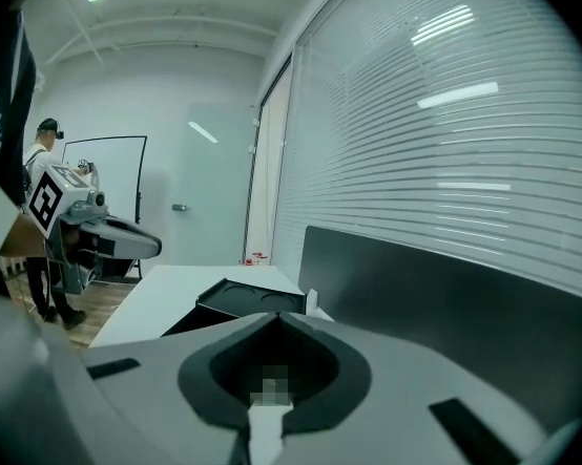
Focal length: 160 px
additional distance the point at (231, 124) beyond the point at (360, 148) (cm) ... 117
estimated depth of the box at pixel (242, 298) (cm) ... 36
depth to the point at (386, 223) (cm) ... 34
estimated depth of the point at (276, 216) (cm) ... 90
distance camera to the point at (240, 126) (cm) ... 160
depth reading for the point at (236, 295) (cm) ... 37
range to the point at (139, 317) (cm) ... 26
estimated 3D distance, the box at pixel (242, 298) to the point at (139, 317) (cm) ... 28
